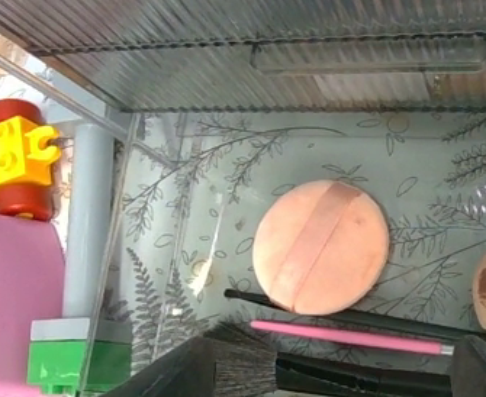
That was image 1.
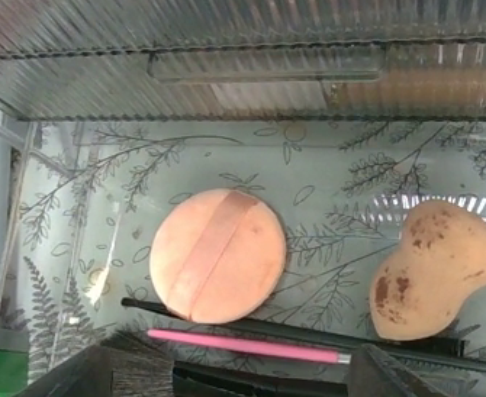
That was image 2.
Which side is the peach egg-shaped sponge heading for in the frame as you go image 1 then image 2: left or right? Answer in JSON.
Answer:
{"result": "left"}
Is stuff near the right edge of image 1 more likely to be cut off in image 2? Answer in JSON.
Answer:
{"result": "no"}
